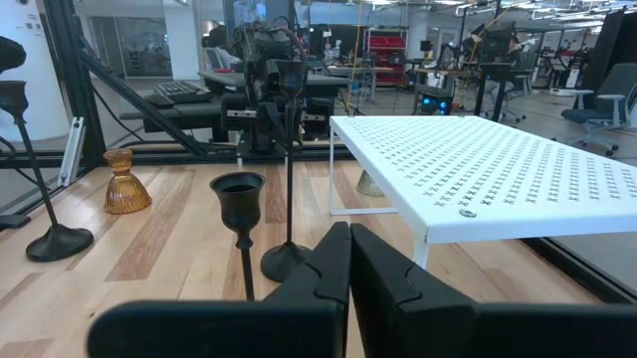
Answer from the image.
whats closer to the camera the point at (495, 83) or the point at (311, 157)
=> The point at (311, 157).
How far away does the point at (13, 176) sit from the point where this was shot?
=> 63 centimeters.
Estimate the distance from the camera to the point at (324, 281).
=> 6 centimeters.
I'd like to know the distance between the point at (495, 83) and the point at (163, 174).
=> 381 centimeters.
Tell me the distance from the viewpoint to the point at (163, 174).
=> 65 centimeters.
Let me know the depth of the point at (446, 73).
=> 350 centimeters.
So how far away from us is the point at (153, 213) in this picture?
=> 50 centimeters.
